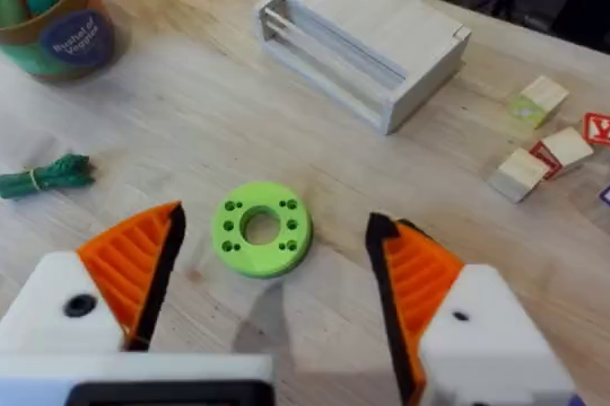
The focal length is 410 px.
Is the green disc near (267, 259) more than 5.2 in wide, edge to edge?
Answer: No
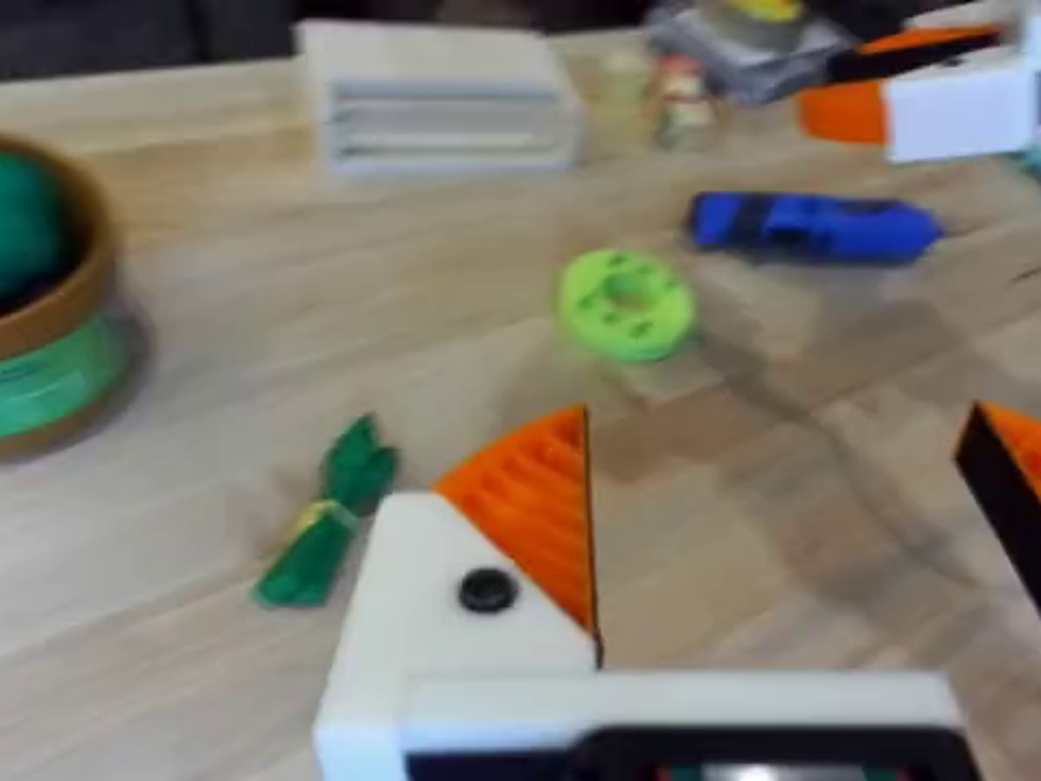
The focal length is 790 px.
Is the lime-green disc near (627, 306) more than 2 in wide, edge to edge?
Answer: Yes
